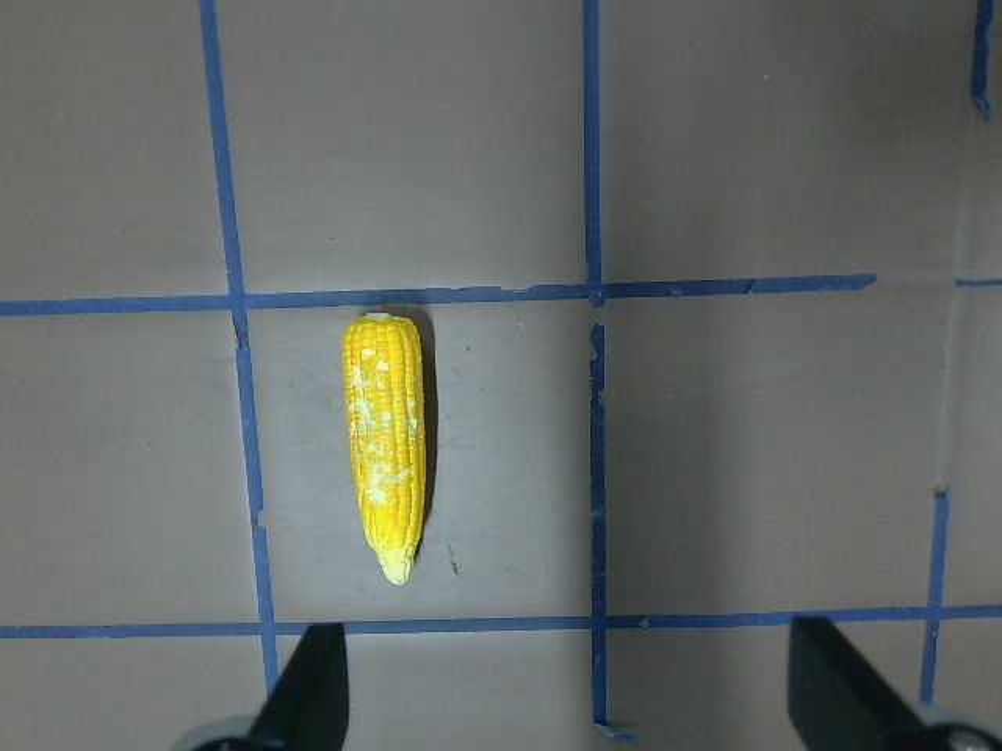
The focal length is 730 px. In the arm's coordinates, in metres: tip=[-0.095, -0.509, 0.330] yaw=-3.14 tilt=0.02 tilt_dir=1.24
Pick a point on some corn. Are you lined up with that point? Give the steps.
Corn: at (381, 348)
Where the gripper would land: (530, 397)
Gap right in the picture ≈ -0.091 m
Gap up in the picture ≈ 0.040 m
Picture right, in the arm's axes = (cos(yaw), sin(yaw)) = (cos(-3.14), sin(-3.14)) = (-1.000, -0.002)
Picture up, in the arm's axes = (-sin(yaw), cos(yaw)) = (0.002, -1.000)
Move = gap right × picture right + gap up × picture up = -0.091 × (-1.000, -0.002) + 0.040 × (0.002, -1.000) = (0.091, -0.040) m
Goal = tip + move = (-0.095, -0.509) + (0.091, -0.040) = (-0.004, -0.549) m
Length of the move = √(0.091² + (-0.040)²) = 0.099 m
Lined up (within 0.02 m)? 0.099 ≥ 0.02, so no
